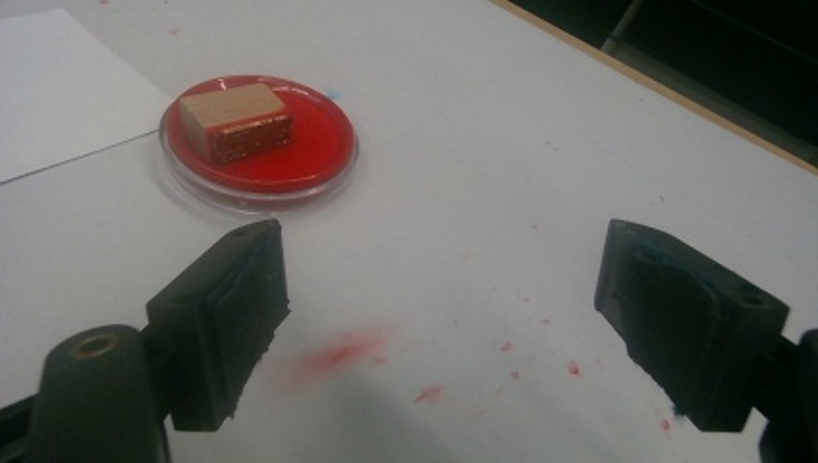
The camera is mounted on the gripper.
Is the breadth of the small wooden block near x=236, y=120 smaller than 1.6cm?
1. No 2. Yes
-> 1
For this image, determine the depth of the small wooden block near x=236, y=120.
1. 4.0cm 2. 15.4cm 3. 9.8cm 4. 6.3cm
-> 2
